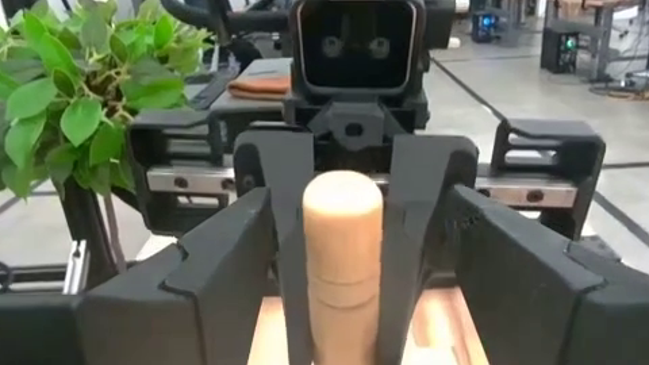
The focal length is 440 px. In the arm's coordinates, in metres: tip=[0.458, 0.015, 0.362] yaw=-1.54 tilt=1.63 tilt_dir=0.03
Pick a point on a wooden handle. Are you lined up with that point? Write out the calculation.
Wooden handle: at (344, 202)
Spot straight below the gripper: (364, 289)
Gap right in the image ≈ -0.006 m
Gap up in the image ≈ -0.021 m (measured in the arm's xy plane; from this camera angle, the point appears above the landing spot)
Image right, in the arm's axes = (cos(yaw), sin(yaw)) = (cos(-1.54), sin(-1.54)) = (0.031, -1.000)
Image up, in the arm's axes = (-sin(yaw), cos(yaw)) = (1.000, 0.031)
Move = gap right * image right + gap up * image up = -0.006 * (0.031, -1.000) + (-0.021) * (1.000, 0.031) = (-0.021, 0.005) m
Goal = tip + move = (0.458, 0.015) + (-0.021, 0.005) = (0.437, 0.020) m
Distance to move = sqrt((-0.021)^2 + 0.005^2) = 0.022 m
Lined up (within 0.02 m)? 0.022 >= 0.02, so no
